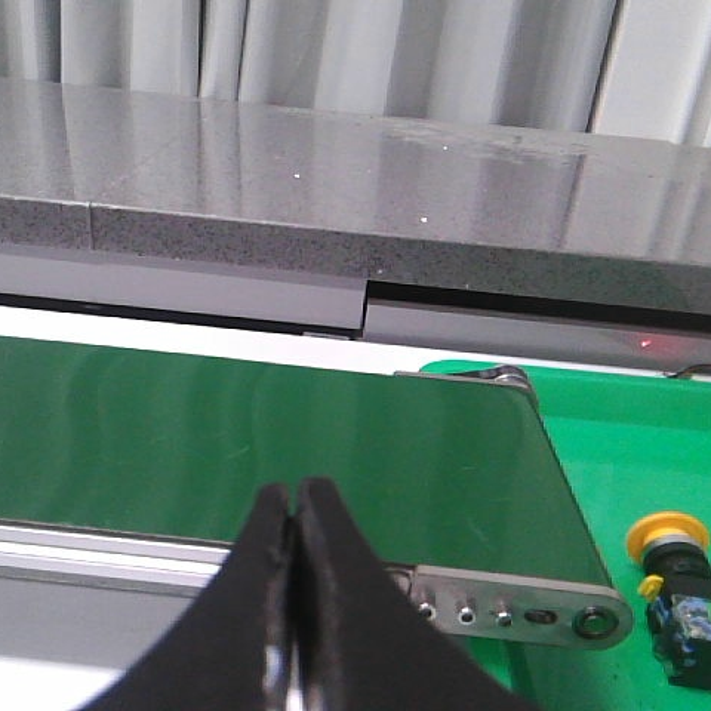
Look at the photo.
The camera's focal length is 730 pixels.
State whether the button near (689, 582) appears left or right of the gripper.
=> right
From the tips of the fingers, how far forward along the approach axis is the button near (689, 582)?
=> 17.1cm
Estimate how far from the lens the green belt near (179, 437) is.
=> 33.6cm
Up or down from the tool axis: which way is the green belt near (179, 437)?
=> down
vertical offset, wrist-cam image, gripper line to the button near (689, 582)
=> 14.5cm down
